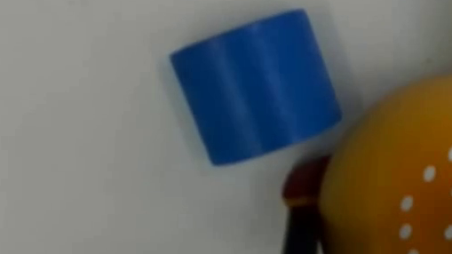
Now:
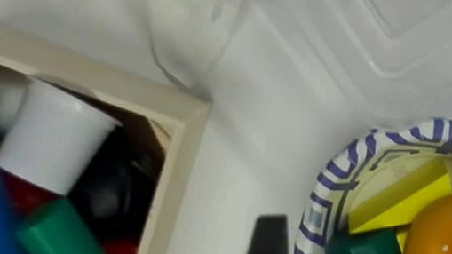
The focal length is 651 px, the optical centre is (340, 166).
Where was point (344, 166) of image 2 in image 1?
out of view
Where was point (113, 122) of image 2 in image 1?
out of view
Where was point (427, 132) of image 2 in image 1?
out of view
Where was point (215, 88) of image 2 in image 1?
out of view
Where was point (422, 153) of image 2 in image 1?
out of view
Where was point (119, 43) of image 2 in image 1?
out of view
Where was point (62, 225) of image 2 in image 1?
out of view
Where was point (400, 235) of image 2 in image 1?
out of view
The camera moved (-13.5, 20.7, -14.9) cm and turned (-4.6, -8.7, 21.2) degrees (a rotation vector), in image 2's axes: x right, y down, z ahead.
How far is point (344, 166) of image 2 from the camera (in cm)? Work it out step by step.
Match in image 1: out of view, so can't triangulate
Estimated depth ≈ 34.4 cm
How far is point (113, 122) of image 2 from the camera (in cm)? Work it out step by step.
Match in image 1: out of view, so can't triangulate
Estimated depth ≈ 32.6 cm
